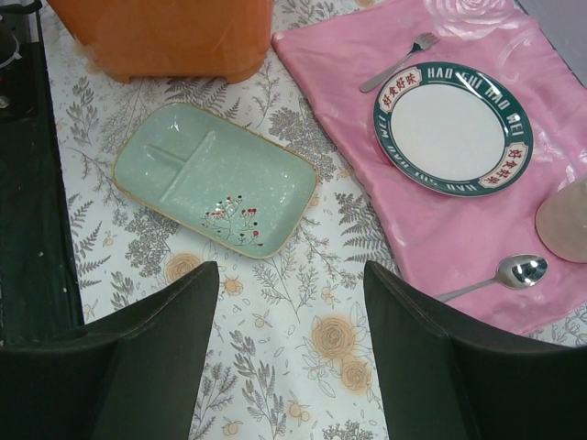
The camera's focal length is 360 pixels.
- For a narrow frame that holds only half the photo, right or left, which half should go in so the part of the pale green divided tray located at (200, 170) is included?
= left
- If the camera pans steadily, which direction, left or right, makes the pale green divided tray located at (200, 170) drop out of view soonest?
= right
